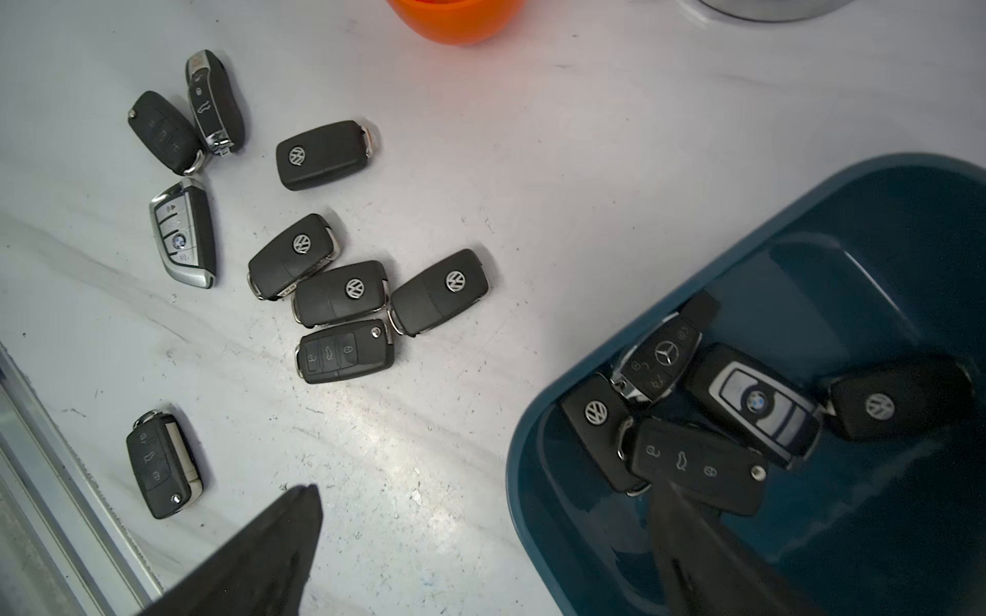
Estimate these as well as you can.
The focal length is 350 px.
Q1. Length of the black flip car key at pixel column 162, row 129 (longest side)?
A1. I'd put the black flip car key at pixel column 162, row 129 at 2.6 inches.

Q2. Not the length, the width: how wide is the black flip car key at pixel column 162, row 129?
A2. It's about 1.4 inches across.

